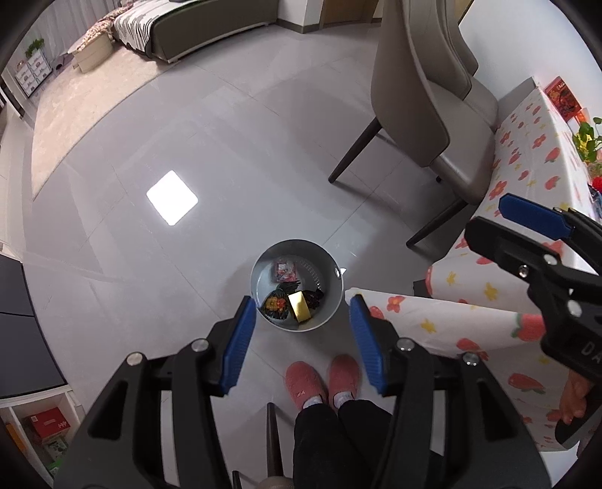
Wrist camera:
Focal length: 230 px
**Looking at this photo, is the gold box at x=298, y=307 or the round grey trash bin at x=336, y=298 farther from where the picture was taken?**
gold box

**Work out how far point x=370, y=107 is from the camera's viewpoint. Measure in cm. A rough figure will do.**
108

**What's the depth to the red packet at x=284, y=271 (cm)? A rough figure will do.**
73

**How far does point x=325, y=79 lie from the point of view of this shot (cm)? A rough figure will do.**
110

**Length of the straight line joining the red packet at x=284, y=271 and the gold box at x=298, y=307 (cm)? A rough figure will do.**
12

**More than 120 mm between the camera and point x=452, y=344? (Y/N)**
Y

